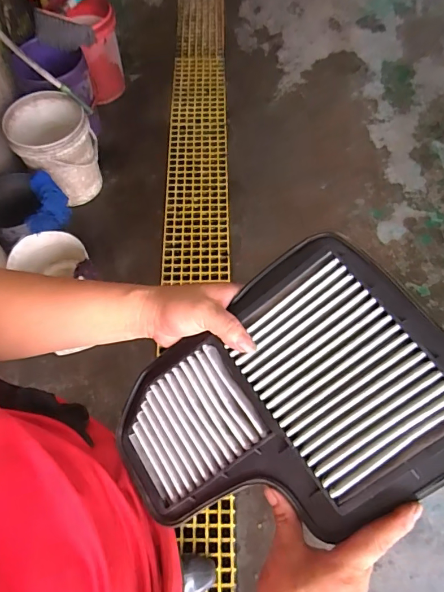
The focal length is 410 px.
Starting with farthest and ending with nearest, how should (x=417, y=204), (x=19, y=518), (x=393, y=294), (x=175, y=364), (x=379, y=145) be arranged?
(x=379, y=145) → (x=417, y=204) → (x=175, y=364) → (x=393, y=294) → (x=19, y=518)

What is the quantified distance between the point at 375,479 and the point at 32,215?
146.8 cm

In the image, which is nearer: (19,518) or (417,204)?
(19,518)

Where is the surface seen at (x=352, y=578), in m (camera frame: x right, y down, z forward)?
(0.099, 0.214, 0.315)

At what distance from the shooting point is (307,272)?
39.4 centimetres

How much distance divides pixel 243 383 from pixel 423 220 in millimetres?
1766

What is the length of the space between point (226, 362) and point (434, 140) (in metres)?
2.179

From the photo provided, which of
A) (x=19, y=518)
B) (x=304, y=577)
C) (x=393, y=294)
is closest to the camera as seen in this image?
(x=19, y=518)

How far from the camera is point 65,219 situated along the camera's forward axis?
1.582 m

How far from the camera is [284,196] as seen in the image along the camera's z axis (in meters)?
1.977

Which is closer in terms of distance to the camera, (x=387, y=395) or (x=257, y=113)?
(x=387, y=395)

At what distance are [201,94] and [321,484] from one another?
94.82 inches

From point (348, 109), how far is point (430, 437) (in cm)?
223.5

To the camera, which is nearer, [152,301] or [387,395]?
[387,395]

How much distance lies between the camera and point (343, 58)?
249.0 centimetres

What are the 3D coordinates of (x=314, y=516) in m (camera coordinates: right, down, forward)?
(0.080, 0.191, 0.359)

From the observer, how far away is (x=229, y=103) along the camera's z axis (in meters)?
2.286

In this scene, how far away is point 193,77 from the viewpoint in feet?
7.963

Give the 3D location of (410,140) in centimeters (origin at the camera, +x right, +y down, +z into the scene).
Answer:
(95.2, -78.4, 209.9)

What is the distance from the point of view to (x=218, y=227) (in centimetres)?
183.8

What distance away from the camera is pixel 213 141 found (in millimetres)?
2181

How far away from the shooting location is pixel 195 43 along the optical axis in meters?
2.548

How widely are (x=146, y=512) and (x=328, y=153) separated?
1997mm
